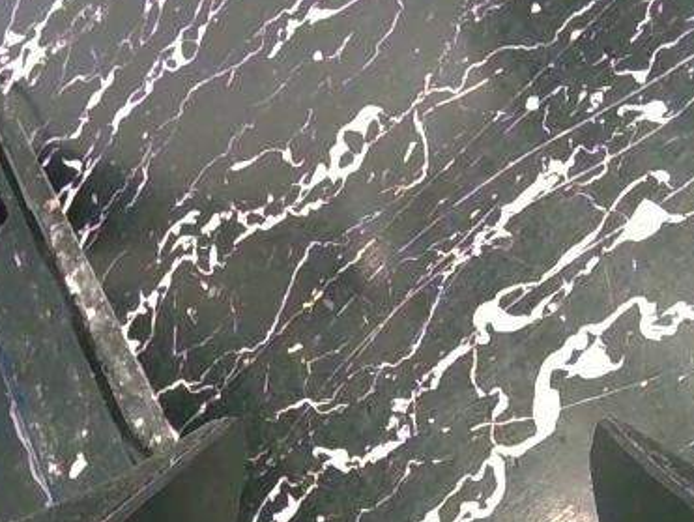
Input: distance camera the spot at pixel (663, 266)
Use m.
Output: 0.287 m
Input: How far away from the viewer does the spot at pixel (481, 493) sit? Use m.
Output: 0.302 m
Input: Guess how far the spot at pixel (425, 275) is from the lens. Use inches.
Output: 13.7 in
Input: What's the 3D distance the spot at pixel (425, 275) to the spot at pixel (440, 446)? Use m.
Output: 0.080 m
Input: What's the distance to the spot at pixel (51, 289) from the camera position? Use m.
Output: 0.509 m
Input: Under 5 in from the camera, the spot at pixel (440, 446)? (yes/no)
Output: no
